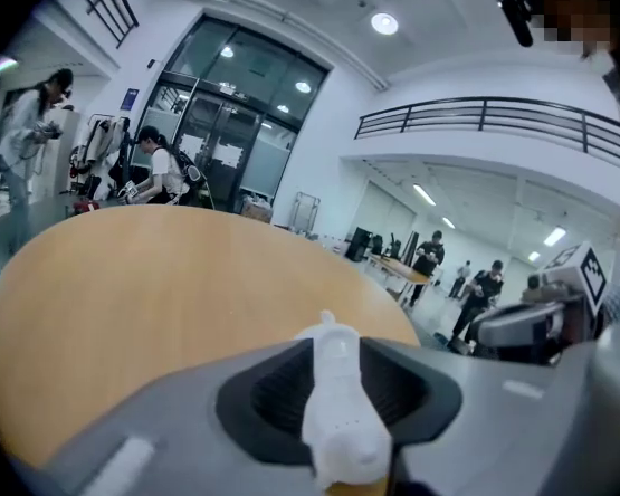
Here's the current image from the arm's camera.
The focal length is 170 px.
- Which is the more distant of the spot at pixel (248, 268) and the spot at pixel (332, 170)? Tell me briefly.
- The spot at pixel (332, 170) is further away.
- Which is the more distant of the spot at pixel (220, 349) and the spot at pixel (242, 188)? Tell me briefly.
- The spot at pixel (242, 188) is further away.
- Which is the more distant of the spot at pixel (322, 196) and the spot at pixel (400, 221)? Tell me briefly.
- The spot at pixel (400, 221) is further away.
